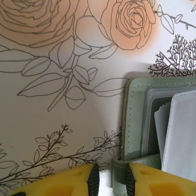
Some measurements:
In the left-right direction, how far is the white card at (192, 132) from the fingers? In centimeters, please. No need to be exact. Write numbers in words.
Right by five centimetres.
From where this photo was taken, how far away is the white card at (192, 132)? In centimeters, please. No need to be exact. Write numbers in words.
Ten centimetres.
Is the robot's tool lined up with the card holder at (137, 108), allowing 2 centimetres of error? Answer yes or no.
No.
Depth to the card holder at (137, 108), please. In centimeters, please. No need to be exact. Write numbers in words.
Nine centimetres.
